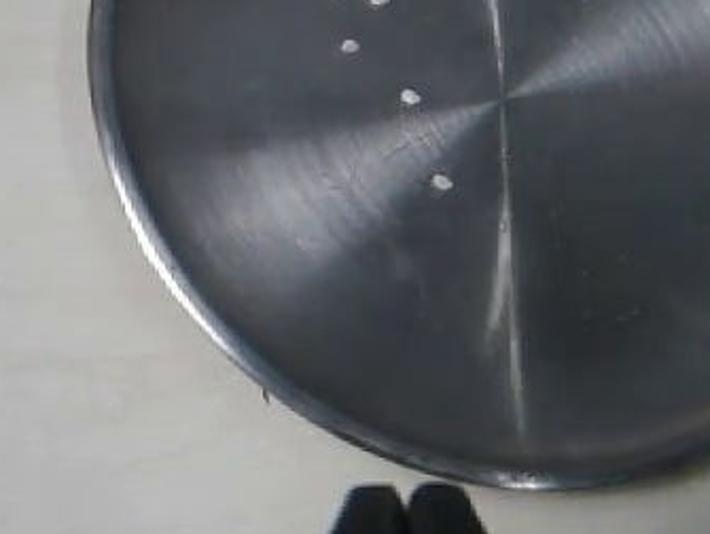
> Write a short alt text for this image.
A round metal dish with small white bits on it, seen from above with dark gripper tips at the bottom edge.
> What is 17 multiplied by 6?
17 multiplied by 6 is 102.
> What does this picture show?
It shows part of a round, shiny metal plate or tray with a few small white specks on it, resting on a pale surface.
> I want to know how far the plate located at x=628, y=251 is from the camera. Answer in cm. Just the number.
25.7
> What is the direct line distance between the point at x=632, y=443 and the plate located at x=628, y=251 (cm)? Just the number.
4.9
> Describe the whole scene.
A round, dark silver metal dish with a raised rim fills most of the view and sits on a pale, off-white surface. A few small white bits lie on the dish, and bright streaks of reflected light run across it. Two dark gripper tips poke in at the bottom edge.
